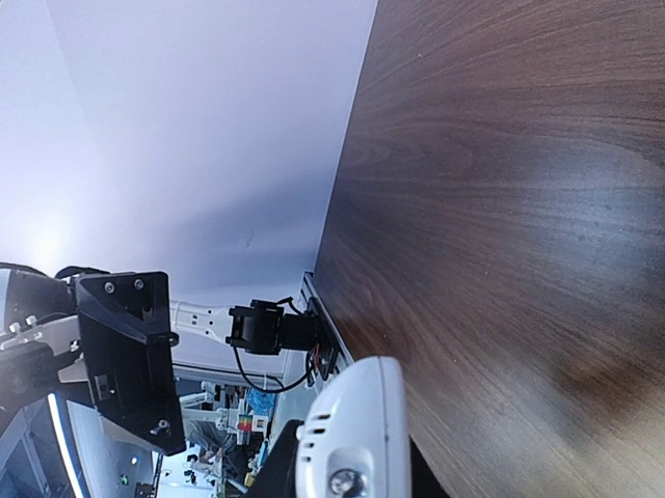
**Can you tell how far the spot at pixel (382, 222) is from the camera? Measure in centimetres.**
Around 44.0 cm

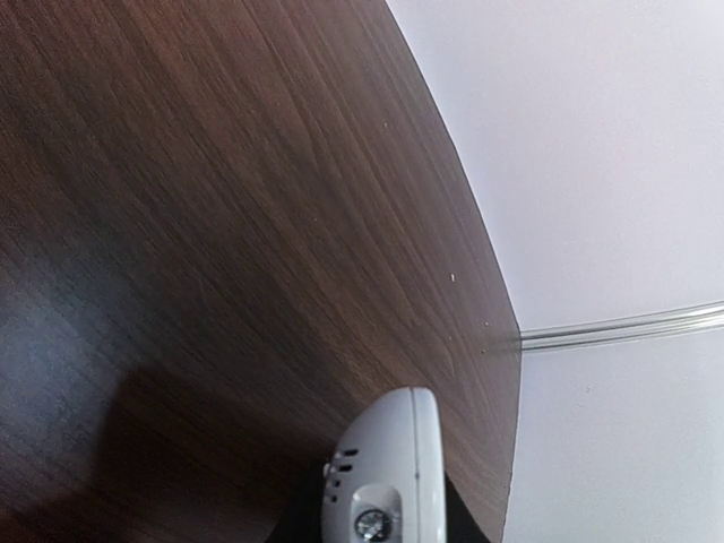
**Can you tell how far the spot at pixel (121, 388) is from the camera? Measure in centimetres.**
Around 8.3 cm

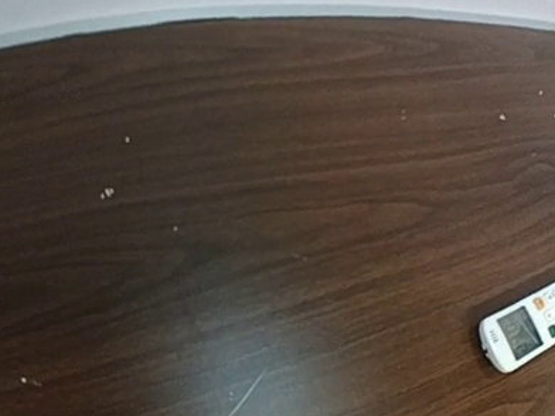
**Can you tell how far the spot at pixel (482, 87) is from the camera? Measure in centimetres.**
Around 50.4 cm

